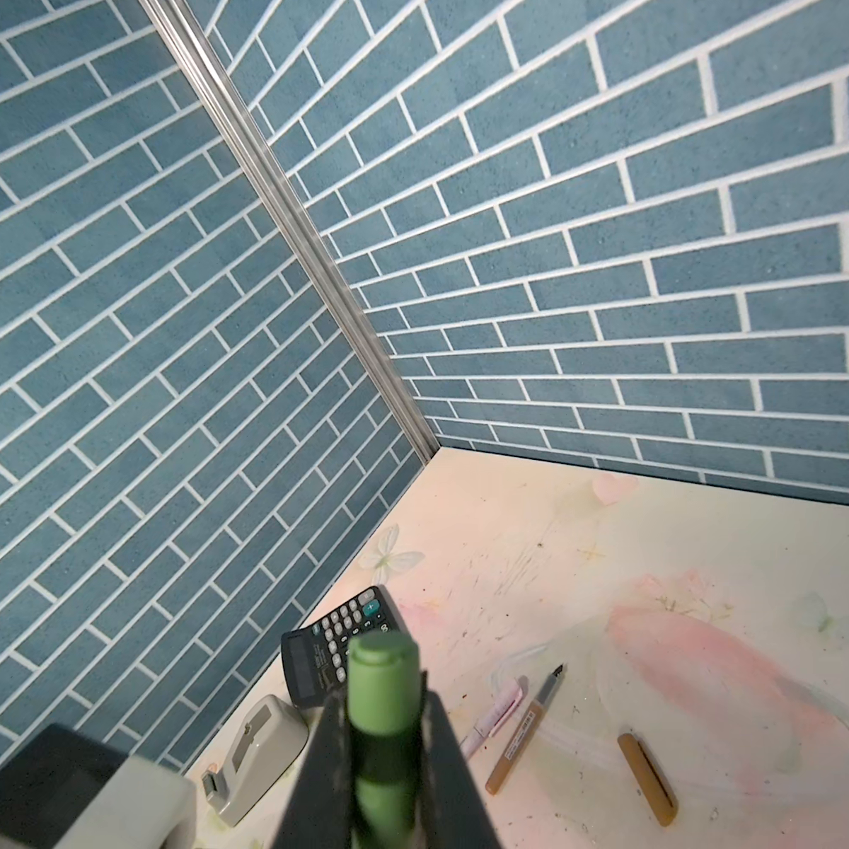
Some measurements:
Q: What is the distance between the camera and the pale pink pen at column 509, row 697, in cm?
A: 46.4 centimetres
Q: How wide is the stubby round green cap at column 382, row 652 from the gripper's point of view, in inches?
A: 0.5 inches
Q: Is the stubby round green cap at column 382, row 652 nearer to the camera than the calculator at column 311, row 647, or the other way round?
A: The stubby round green cap
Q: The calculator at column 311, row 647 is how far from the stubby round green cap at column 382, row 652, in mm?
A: 582 millimetres
